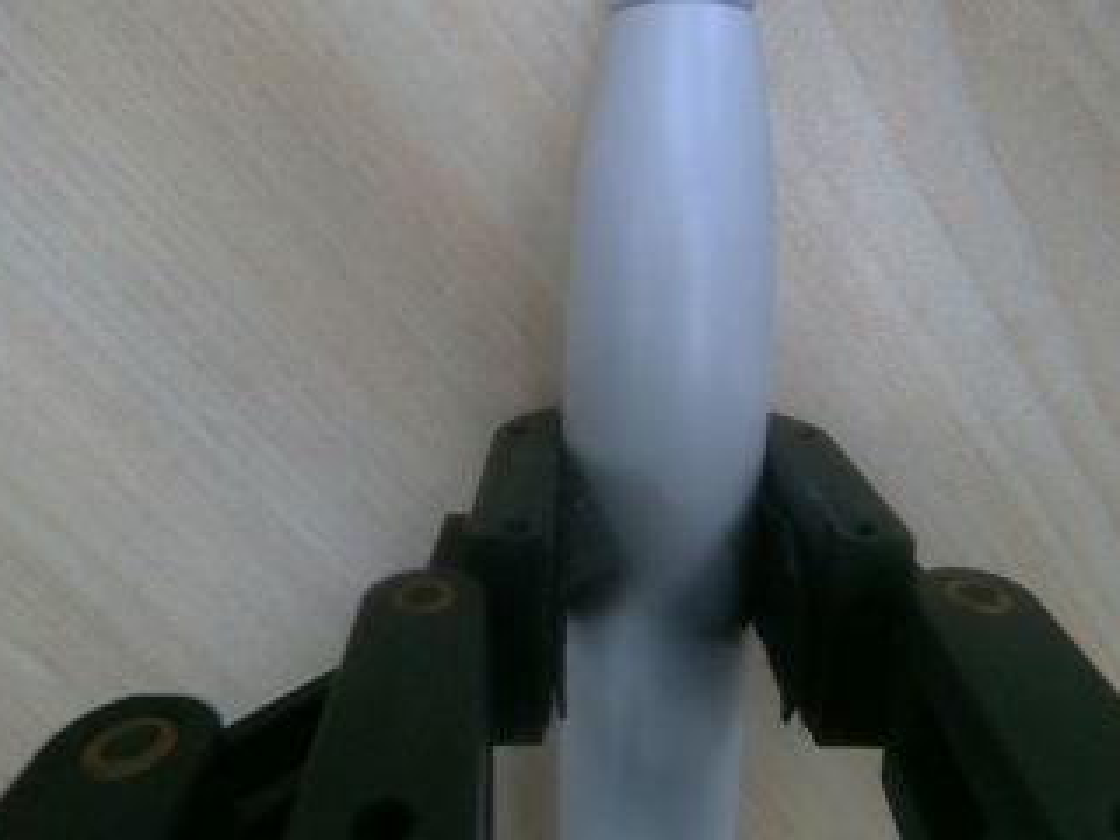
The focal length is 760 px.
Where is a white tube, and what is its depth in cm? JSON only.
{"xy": [673, 222], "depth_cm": 7.9}
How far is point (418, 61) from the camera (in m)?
0.099
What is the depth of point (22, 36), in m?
0.096
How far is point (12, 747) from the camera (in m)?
0.127
